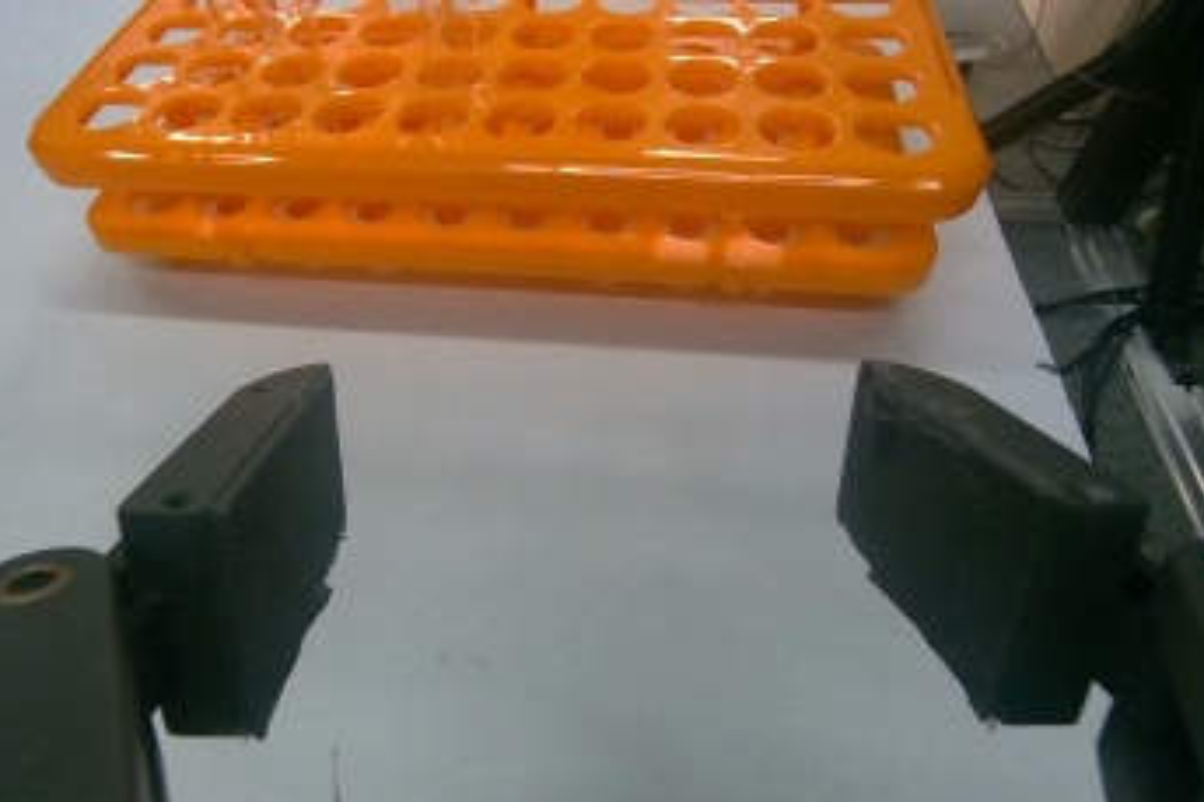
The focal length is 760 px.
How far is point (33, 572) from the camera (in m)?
0.070
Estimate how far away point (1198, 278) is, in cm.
115.4
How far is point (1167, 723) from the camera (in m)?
0.065
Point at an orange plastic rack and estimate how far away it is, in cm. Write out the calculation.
Position in the image: (747, 110)
Opposite edges: (43, 112), (967, 112)
Span in the image = 967 - 43 = 924 px
True span ≈ 23.8 cm
Depth = focal length · true span / span in the image = 760 · 23.8 / 924 = 19.6 cm
